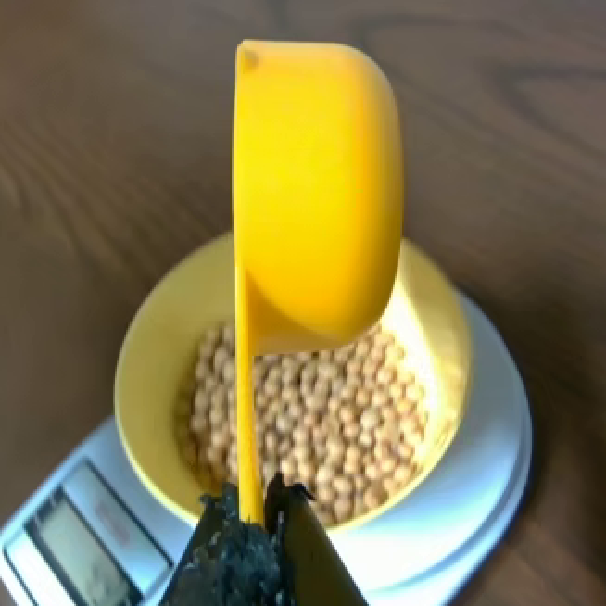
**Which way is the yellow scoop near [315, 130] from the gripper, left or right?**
right

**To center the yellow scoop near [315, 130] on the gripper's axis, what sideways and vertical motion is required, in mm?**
right 13 millimetres, up 60 millimetres

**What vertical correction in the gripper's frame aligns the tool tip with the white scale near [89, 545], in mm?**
down 114 millimetres

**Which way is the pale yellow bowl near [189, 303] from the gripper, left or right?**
left

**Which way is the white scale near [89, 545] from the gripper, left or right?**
left

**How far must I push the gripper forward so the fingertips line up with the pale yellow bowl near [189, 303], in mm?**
147 millimetres

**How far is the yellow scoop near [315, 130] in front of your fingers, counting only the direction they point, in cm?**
3.6 centimetres

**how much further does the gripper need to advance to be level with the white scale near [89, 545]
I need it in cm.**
11.7 centimetres

